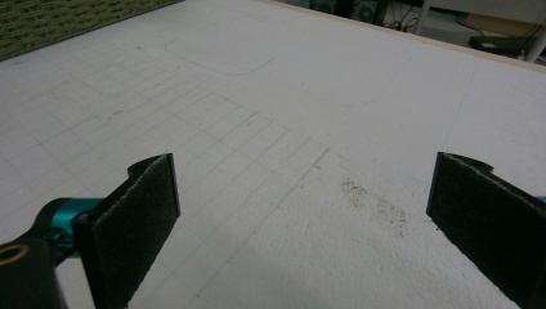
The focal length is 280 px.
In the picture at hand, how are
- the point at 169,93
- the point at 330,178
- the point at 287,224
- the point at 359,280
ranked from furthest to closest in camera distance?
the point at 169,93
the point at 330,178
the point at 287,224
the point at 359,280

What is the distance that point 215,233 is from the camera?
0.174 metres

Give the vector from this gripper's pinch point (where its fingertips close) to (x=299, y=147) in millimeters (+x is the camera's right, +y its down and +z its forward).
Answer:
(13, -12, 117)

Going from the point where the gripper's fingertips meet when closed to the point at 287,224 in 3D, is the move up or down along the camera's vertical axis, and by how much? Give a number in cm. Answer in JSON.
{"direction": "down", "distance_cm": 3.8}

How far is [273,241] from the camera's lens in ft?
0.559

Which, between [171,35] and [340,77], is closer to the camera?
[340,77]

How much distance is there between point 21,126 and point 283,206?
0.249m

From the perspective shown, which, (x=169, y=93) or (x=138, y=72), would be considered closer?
(x=169, y=93)

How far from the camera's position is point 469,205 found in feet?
0.258

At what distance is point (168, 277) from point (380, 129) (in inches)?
7.87

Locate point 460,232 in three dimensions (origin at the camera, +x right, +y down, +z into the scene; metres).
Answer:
(0.056, 0.023, 0.082)

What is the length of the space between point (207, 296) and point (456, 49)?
0.407 m

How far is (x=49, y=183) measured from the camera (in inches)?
7.97

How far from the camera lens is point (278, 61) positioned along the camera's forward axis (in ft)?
1.101

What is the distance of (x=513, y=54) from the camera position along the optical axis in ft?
5.690

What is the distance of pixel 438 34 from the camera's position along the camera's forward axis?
6.564 feet

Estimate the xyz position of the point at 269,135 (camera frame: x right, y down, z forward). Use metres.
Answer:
(-0.002, -0.016, 0.240)

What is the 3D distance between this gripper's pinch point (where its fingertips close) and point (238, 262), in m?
0.079

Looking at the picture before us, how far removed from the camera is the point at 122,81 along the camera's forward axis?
30.5cm

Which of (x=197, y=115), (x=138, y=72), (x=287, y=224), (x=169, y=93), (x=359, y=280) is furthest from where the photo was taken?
(x=138, y=72)

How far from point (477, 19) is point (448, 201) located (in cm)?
261.7

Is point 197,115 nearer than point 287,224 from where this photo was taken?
No

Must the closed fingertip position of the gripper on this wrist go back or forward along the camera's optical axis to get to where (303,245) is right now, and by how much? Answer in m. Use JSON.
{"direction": "forward", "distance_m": 0.056}

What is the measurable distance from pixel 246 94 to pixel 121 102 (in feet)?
0.407

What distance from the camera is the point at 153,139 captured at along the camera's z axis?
236 mm

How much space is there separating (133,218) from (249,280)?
0.104 meters

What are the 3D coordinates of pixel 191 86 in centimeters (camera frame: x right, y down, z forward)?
(-8.6, -7.1, 29.6)
